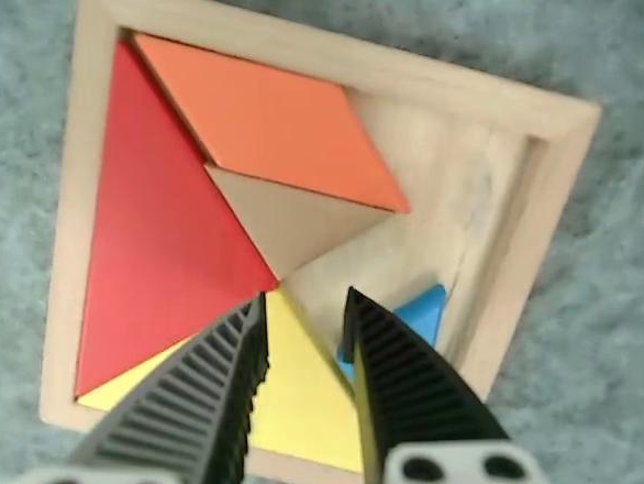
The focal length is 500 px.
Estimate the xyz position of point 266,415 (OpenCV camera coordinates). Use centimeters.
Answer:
(-1.6, 5.0, 14.3)

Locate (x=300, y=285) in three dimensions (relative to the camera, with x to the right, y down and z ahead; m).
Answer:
(-0.006, 0.012, 0.136)

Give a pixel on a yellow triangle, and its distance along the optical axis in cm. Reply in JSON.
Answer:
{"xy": [301, 413], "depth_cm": 14.2}

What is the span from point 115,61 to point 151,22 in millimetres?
12

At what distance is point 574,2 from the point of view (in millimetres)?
117

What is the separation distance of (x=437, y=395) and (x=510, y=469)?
0.71 inches

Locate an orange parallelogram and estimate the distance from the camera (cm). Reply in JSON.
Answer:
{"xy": [268, 127], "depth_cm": 11.7}

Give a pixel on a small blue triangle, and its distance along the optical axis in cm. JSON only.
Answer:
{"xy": [423, 310], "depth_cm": 13.1}

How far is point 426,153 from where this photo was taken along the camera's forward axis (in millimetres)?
125

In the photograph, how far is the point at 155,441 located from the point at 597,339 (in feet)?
0.390

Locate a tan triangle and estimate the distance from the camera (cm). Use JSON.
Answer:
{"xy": [290, 218], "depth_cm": 12.3}

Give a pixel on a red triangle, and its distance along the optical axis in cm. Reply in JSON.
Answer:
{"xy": [158, 235], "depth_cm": 12.7}

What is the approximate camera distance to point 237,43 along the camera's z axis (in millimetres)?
114

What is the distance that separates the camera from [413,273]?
0.134m

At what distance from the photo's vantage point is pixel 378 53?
11.2cm

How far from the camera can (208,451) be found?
0.259 ft

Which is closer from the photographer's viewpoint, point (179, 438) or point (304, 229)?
point (179, 438)

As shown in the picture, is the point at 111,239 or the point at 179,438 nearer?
the point at 179,438

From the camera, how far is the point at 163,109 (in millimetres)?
118

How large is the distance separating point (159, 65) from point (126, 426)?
3.08 inches

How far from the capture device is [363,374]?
3.83 inches

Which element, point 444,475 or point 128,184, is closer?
point 444,475
